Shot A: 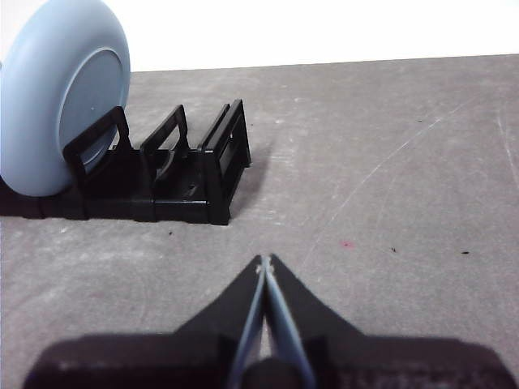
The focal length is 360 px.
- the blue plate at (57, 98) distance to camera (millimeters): 293
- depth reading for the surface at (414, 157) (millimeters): 402
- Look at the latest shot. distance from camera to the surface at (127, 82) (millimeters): 411
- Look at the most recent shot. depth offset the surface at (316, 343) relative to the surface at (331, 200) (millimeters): -290
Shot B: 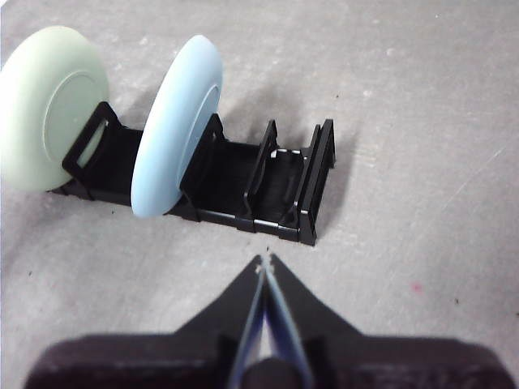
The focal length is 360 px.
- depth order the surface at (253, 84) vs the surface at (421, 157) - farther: surface at (253, 84)
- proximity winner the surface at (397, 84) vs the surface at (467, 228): surface at (467, 228)
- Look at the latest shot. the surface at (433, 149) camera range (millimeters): 438
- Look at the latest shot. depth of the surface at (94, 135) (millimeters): 491
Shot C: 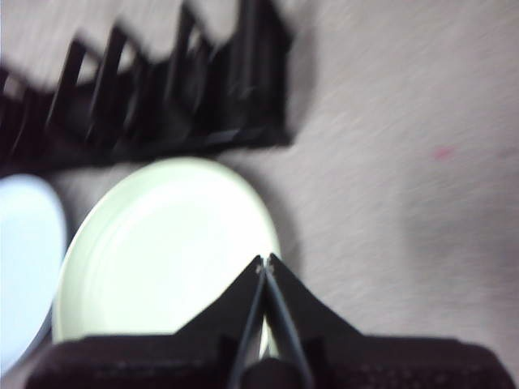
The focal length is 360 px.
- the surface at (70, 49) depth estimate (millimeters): 334
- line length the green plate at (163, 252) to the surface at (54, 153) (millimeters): 188
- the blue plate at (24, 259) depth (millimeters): 377
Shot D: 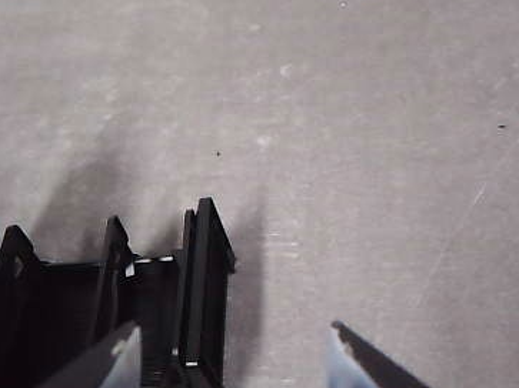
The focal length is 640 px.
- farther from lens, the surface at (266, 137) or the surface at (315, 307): surface at (266, 137)
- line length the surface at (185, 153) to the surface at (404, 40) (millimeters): 218
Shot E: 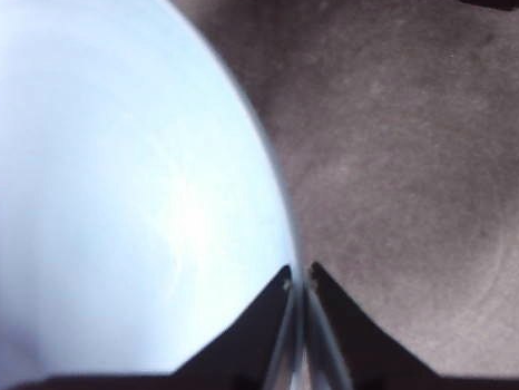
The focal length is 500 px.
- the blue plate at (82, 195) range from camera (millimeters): 174
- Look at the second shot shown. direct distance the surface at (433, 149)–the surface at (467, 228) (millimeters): 105
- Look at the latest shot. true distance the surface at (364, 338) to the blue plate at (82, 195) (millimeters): 116
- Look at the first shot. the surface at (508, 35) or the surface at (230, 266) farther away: surface at (508, 35)
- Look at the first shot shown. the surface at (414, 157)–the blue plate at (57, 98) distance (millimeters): 349
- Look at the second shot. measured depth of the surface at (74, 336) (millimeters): 405
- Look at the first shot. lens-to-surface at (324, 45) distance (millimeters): 717
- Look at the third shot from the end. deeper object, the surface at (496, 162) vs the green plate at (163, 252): green plate at (163, 252)
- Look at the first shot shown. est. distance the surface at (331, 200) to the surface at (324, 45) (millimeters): 472
